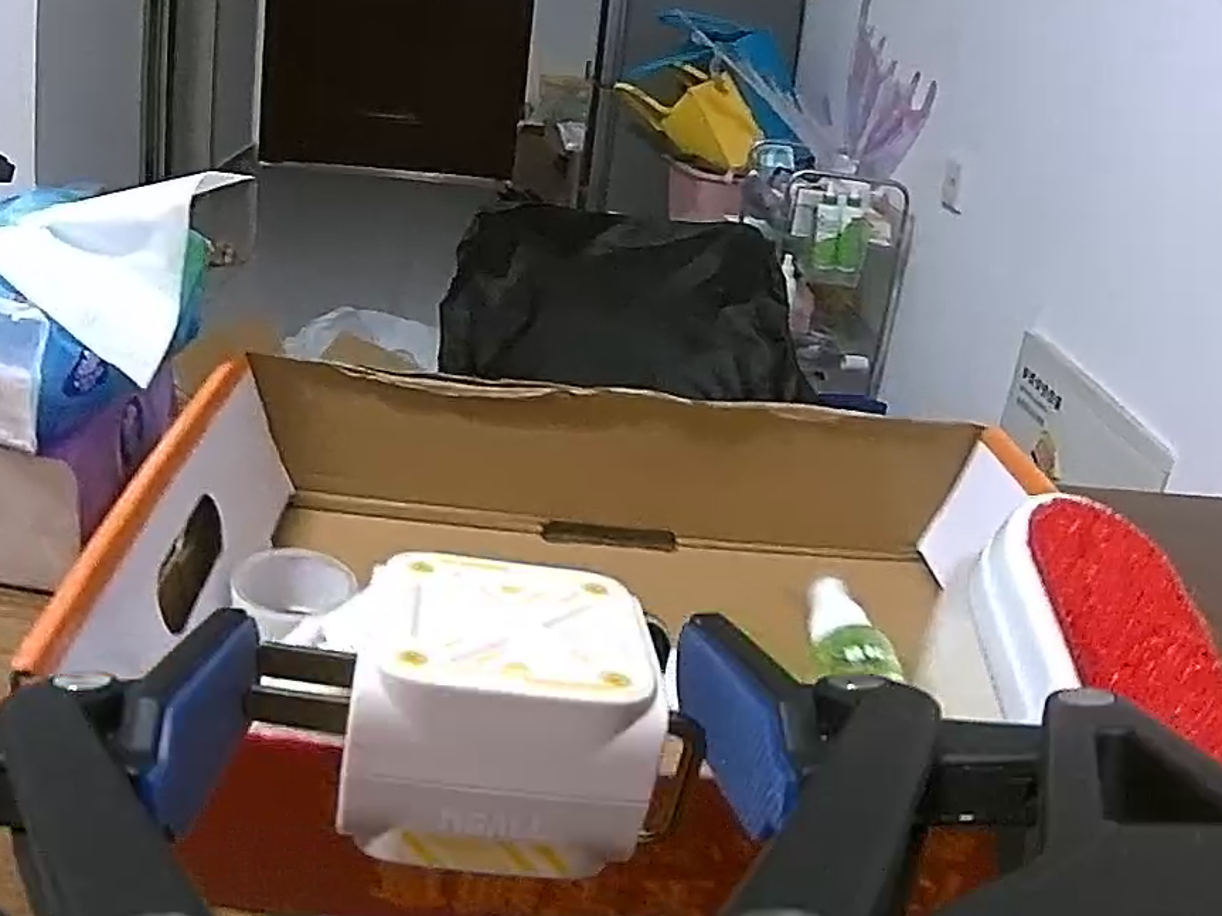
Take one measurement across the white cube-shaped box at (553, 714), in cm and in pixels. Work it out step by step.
Actual size ≈ 4.0 cm
Edges: (350, 703), (667, 721)
Size in pixels = √((667 - 350)² + (721 - 703)²) = 318 px
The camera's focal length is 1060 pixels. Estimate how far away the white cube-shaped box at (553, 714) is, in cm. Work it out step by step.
Distance from the camera = focal length × actual size / size in pixels = 1060 × 4.0 / 318 = 13.3 cm
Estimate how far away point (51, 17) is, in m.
2.493
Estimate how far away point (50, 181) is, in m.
2.663
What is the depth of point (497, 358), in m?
1.448
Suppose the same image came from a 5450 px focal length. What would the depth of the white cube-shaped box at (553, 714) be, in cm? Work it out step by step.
Distance from the camera = focal length × actual size / size in pixels = 5450 × 4.0 / 318 = 68.6 cm
